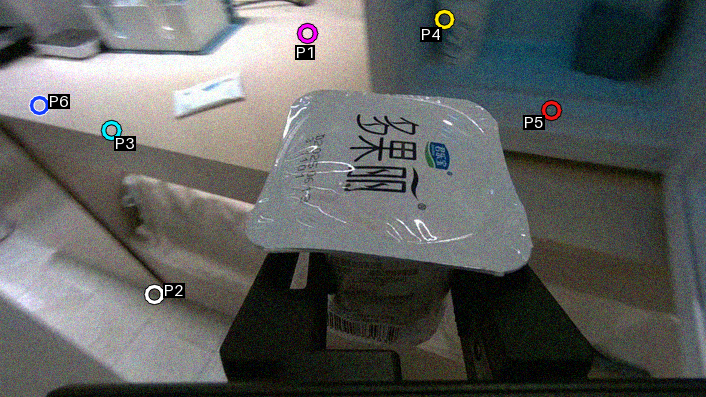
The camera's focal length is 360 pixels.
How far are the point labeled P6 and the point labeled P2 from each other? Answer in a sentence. My estimate is 934 mm.
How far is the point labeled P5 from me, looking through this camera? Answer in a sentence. I'd say 430 mm.
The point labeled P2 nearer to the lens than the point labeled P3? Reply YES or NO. NO
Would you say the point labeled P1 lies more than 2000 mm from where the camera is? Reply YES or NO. NO
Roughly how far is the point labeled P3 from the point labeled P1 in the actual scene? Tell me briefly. Just about 443 mm.
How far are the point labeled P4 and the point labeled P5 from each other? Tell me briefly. Looks like 189 mm.
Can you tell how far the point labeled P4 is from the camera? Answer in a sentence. Its depth is about 484 mm.
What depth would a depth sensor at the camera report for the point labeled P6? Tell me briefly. Approximately 726 mm.
